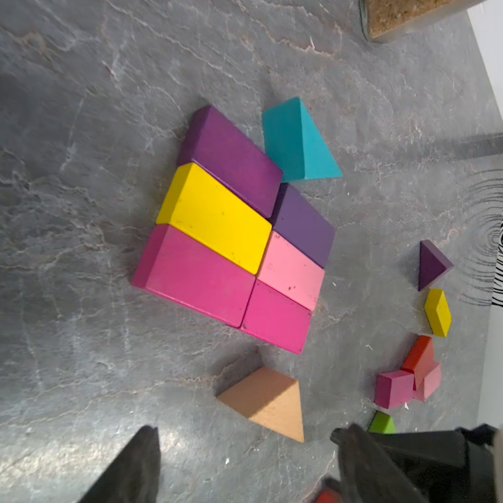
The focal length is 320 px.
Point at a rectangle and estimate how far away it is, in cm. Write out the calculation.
Position in the image: (215, 217)
Edge pixels: (204, 245), (232, 193)
Span in pixels = √((232 - 204)² + (245 - 193)²) = 59 px
Physical span ≈ 3.0 cm
Depth = focal length · physical span / span in pixels = 320 · 3.0 / 59 = 16.3 cm
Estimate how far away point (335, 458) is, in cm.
27.7
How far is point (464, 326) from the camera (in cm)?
54.4
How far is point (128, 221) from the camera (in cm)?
14.3
